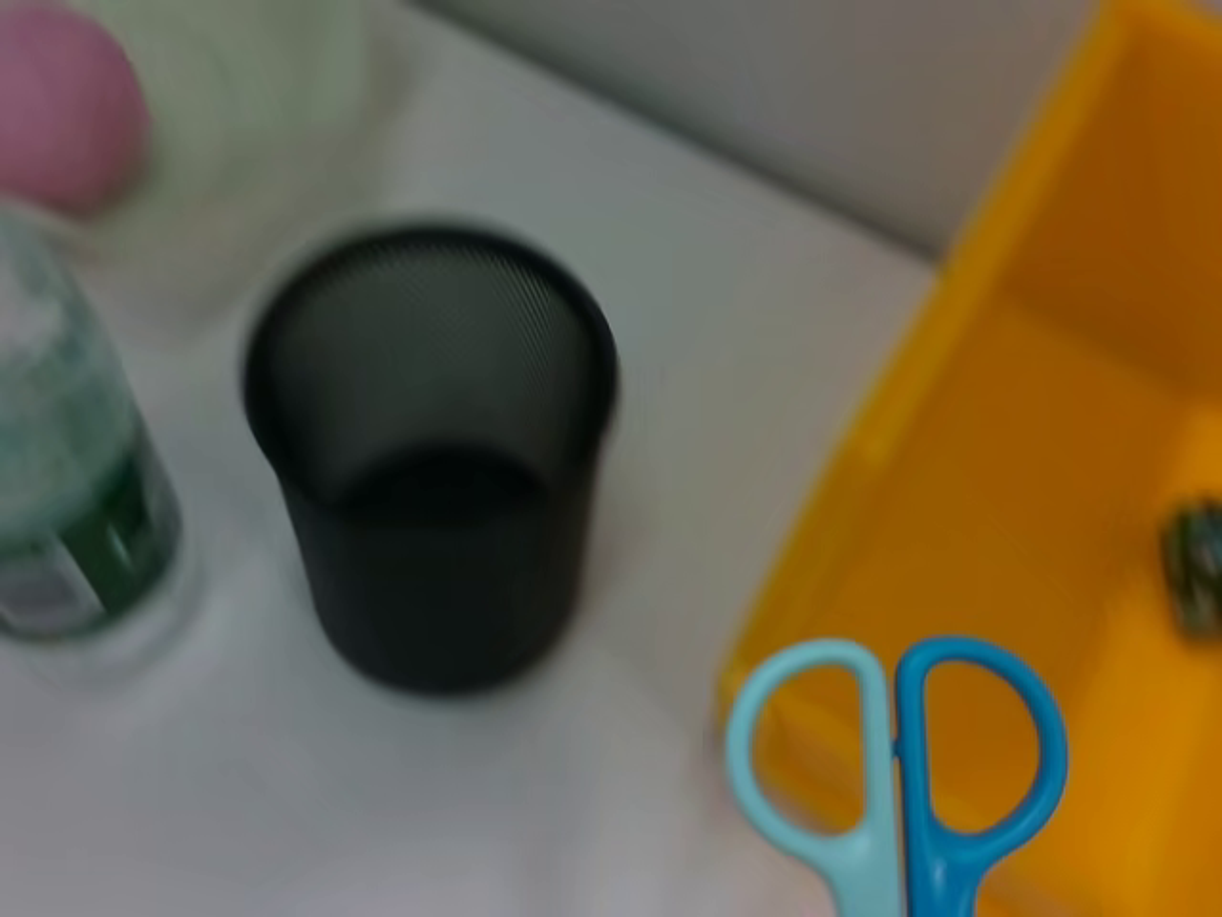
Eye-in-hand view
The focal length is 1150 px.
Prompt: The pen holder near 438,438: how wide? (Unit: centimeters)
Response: about 7.6 cm

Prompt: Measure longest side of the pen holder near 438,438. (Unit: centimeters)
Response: about 12.3 cm

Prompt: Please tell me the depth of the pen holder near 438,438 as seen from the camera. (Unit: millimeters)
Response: about 346 mm

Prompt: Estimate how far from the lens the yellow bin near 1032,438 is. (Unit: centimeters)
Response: about 40.4 cm

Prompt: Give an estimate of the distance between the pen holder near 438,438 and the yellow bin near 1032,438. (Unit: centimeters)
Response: about 20.6 cm

